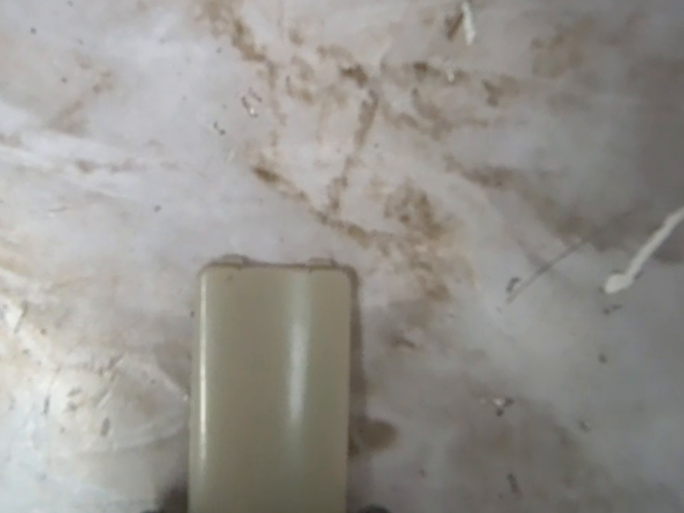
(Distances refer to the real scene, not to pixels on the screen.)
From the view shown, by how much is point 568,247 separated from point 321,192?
3.9 centimetres

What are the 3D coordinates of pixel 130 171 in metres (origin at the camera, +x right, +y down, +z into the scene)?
(-0.032, -0.012, 0.086)

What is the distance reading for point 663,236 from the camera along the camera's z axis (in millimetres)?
99

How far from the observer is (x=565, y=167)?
9.5 centimetres

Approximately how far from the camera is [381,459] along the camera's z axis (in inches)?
3.96

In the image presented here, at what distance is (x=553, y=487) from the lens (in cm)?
10.5

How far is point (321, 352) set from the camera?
0.293ft

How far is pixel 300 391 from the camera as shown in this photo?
8.9 centimetres

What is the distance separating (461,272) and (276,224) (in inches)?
1.16

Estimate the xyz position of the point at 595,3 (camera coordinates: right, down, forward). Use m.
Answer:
(0.037, -0.035, 0.091)

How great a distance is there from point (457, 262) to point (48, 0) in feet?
0.235

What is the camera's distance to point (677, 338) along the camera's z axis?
0.103m

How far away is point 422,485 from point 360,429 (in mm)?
13

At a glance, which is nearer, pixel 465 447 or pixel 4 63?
pixel 4 63

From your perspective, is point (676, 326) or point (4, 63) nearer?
point (4, 63)

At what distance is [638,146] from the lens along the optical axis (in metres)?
0.096

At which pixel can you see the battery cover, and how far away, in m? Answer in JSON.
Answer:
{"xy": [270, 458], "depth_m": 0.090}
